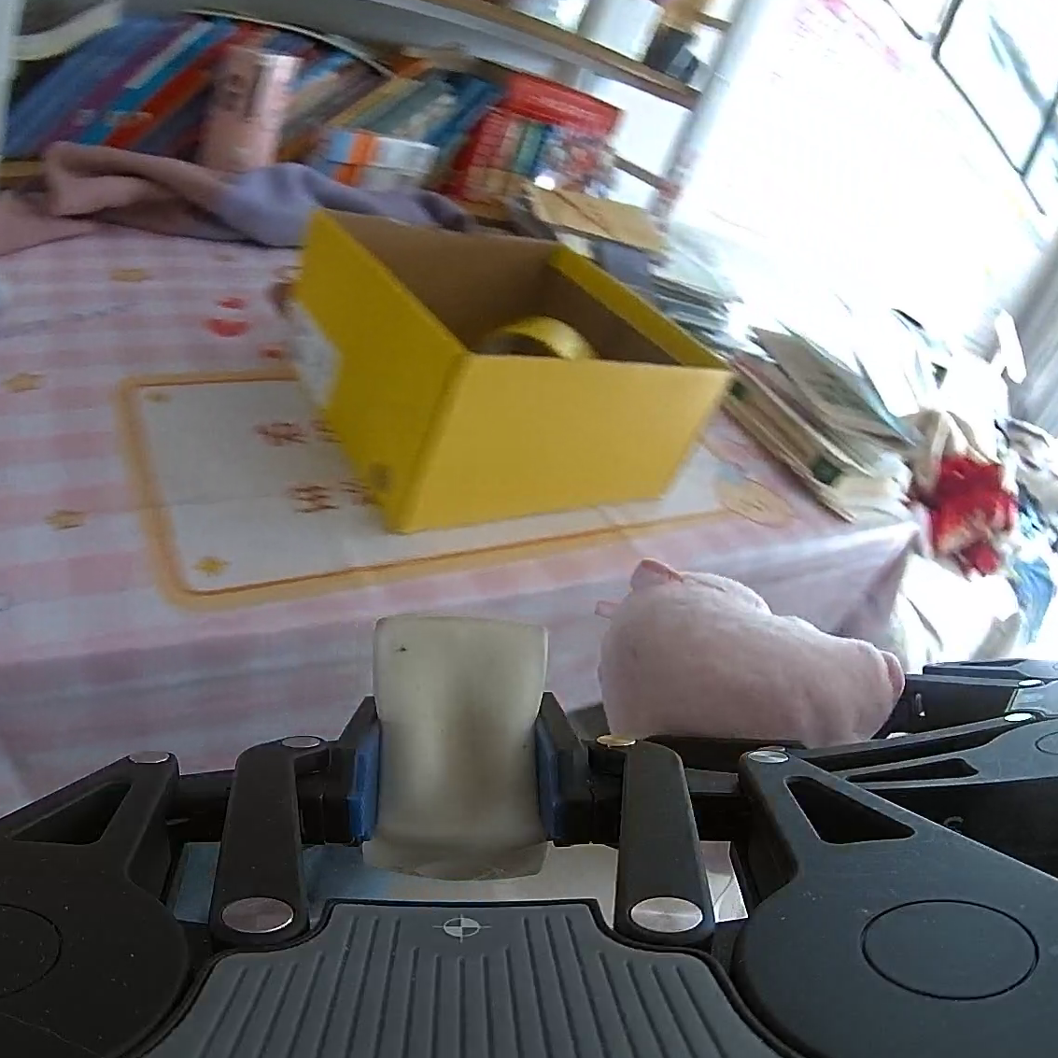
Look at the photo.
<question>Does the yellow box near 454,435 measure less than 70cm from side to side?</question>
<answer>yes</answer>
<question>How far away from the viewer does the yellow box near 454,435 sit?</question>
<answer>The depth is 362mm.</answer>
